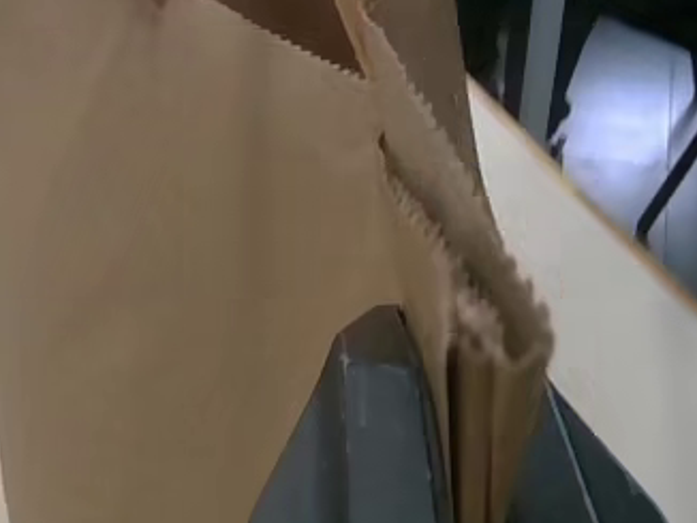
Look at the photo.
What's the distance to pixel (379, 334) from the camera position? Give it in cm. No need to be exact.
8 centimetres

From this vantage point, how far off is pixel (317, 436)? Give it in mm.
68 millimetres

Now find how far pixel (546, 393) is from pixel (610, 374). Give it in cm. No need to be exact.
23 centimetres

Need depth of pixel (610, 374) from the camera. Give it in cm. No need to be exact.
29 centimetres

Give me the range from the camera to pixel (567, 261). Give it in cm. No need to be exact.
34 centimetres

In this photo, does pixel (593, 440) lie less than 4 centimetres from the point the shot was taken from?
no

